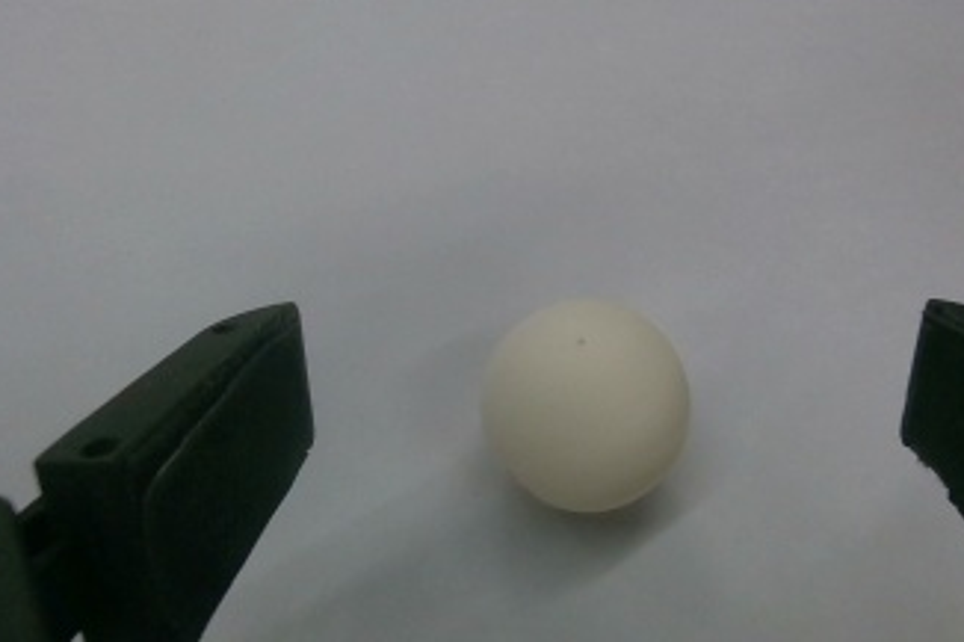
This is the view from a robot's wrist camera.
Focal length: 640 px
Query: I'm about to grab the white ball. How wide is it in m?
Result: About 0.036 m, judging by the image.
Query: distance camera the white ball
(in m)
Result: It's 0.106 m away.
